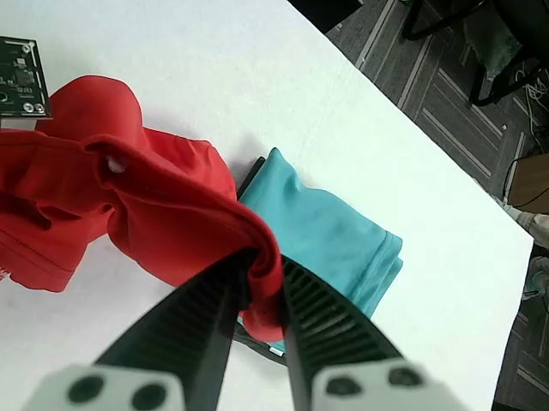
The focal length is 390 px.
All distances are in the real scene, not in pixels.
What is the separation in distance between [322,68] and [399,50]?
120.7 cm

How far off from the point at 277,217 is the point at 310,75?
175 millimetres

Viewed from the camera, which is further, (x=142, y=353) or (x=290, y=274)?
(x=290, y=274)

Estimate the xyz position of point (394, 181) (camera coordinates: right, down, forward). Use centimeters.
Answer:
(13.0, -2.8, 45.0)

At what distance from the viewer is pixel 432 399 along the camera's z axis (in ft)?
0.234

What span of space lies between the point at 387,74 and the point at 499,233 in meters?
1.043

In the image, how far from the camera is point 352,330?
9.6 centimetres

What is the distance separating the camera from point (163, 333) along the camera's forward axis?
0.307ft

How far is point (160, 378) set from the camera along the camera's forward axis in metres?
0.075

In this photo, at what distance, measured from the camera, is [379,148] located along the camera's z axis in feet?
1.464

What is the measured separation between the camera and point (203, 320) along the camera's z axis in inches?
3.89

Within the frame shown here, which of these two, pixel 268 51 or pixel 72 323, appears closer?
pixel 72 323

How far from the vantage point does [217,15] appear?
372 millimetres

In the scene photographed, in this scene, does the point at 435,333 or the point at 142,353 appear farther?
the point at 435,333

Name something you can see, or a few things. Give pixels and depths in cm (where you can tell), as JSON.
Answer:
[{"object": "red shirt", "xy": [147, 206]}, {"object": "folded teal shirt", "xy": [334, 232], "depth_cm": 36.1}]

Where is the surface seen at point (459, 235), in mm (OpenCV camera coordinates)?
(224, 38, 489)

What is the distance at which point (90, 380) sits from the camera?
0.241 feet

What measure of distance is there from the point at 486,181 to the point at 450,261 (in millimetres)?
1324
